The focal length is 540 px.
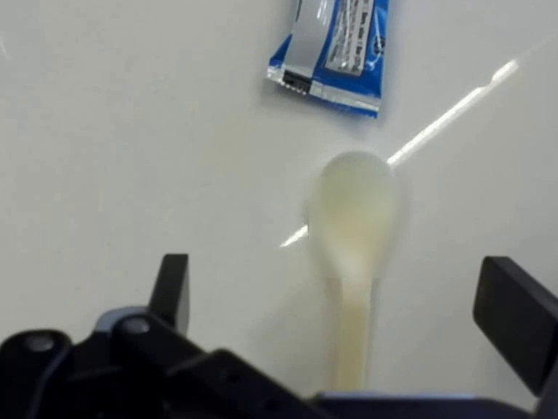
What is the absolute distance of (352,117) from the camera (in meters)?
0.241

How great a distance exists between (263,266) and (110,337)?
0.376 ft

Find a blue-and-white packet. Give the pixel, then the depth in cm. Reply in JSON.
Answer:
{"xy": [343, 36], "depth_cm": 23.0}

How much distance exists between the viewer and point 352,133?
24.0 centimetres

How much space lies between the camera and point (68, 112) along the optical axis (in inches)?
8.34

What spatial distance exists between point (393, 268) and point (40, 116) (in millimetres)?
160

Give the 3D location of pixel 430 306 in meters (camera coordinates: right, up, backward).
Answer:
(0.064, -0.041, -0.235)

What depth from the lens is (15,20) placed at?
0.213 metres

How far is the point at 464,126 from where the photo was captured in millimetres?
253

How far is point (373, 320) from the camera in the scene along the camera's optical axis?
0.228 m

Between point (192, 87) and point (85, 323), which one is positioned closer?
point (85, 323)

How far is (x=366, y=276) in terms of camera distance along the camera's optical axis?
0.230m

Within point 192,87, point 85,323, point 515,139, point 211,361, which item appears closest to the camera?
point 211,361

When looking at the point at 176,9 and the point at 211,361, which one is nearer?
the point at 211,361

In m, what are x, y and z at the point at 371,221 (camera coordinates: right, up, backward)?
(0.039, -0.005, -0.235)

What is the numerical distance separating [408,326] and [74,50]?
0.182 metres

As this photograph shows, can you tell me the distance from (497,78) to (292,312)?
0.147 metres

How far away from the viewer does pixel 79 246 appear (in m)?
0.204
